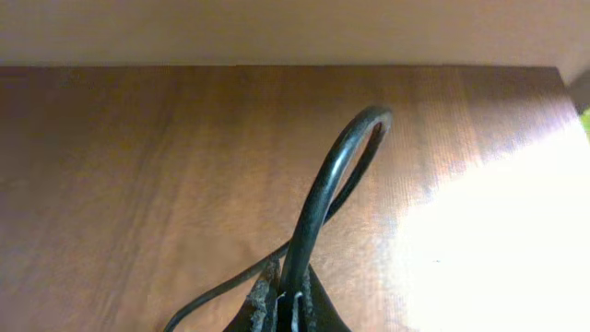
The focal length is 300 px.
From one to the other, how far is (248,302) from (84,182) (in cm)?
29.4

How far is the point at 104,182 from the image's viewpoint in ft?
0.942

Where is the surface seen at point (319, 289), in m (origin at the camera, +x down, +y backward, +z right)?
(0.030, -0.073, 0.007)

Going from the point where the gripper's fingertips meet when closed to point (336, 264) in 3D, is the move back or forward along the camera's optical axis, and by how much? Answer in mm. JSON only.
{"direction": "forward", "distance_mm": 139}

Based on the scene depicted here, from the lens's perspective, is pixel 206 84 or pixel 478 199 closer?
pixel 478 199

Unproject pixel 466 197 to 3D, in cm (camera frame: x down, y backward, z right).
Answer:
(2.7, -25.0, 14.7)

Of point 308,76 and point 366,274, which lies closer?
point 366,274

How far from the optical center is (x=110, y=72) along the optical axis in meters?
0.361

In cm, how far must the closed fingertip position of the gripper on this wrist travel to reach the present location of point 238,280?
15.3

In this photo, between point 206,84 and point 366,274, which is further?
point 206,84

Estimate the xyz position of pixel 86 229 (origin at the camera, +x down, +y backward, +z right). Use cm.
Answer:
(5.7, -26.5, -18.5)

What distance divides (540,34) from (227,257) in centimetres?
35.6

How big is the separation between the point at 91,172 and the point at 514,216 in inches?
15.10

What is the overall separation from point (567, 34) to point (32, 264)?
20.78 inches

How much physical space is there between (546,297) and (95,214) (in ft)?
1.211

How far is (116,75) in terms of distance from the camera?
0.358 meters

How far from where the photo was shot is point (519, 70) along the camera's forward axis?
310 millimetres

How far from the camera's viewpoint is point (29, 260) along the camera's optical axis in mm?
256

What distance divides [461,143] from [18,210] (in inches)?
16.50

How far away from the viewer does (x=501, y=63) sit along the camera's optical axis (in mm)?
313

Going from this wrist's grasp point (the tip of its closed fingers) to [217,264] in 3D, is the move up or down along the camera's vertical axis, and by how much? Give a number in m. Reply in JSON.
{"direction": "down", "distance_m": 0.045}

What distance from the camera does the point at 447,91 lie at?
0.998 ft

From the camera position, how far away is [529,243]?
0.752 ft

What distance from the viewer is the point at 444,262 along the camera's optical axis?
228mm

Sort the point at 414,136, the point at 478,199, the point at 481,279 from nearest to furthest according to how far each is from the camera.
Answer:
the point at 481,279 → the point at 478,199 → the point at 414,136

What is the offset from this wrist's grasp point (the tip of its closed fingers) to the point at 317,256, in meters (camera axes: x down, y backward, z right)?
(0.038, -0.143, 0.020)

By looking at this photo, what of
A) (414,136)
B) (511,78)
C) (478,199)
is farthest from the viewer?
(511,78)
